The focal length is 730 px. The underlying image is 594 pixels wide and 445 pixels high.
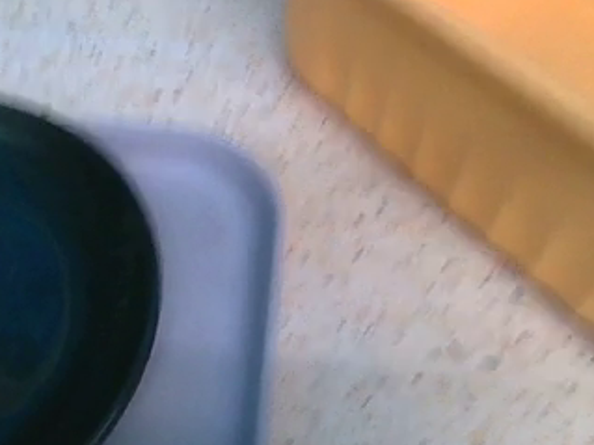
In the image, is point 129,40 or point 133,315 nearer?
point 133,315

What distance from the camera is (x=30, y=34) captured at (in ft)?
0.900

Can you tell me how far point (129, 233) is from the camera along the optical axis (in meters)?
0.188

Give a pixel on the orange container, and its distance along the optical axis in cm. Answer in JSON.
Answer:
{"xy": [561, 114], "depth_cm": 17.0}

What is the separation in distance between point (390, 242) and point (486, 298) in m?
0.032

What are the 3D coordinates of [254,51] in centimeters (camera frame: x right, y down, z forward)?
(-1.7, -6.4, 27.9)

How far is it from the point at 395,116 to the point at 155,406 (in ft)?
0.368

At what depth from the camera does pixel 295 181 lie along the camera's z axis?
236mm

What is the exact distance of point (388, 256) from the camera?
22.0 cm

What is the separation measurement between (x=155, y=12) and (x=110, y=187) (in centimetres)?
12.0

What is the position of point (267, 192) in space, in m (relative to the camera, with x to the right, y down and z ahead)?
(-0.010, -0.009, 0.221)

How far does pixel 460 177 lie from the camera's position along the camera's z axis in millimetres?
217

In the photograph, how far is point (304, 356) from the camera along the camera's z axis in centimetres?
19.5

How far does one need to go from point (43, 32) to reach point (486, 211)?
17.7cm

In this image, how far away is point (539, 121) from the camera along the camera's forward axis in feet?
0.583

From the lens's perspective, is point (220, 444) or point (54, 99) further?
point (54, 99)

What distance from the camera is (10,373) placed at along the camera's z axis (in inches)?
6.53

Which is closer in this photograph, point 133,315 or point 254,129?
point 133,315

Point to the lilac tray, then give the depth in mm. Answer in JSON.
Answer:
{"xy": [205, 393], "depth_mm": 182}
